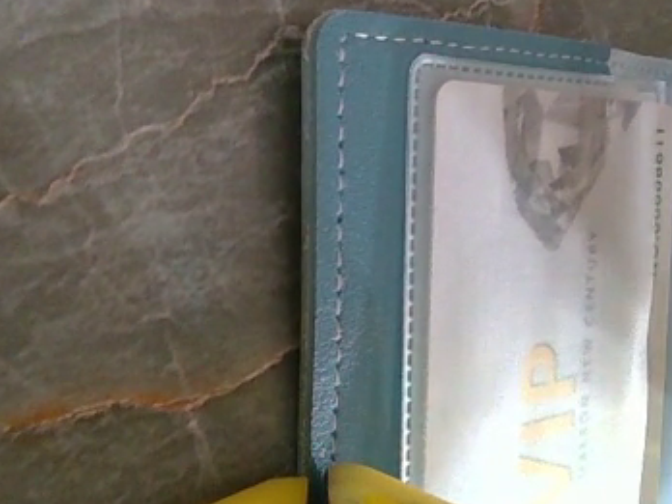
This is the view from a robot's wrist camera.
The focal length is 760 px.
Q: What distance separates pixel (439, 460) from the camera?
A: About 10.2 cm.
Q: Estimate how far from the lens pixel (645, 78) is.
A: About 12.6 cm.
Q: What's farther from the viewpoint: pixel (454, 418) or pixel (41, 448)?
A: Pixel (454, 418).
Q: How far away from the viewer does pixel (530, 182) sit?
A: About 10.7 cm.
